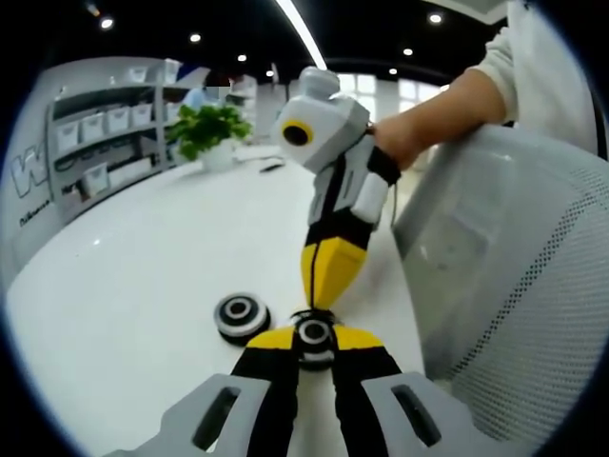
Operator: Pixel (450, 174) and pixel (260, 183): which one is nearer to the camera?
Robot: pixel (450, 174)
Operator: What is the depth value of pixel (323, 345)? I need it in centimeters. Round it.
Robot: 11 centimeters
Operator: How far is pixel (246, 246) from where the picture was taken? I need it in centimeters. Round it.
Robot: 25 centimeters
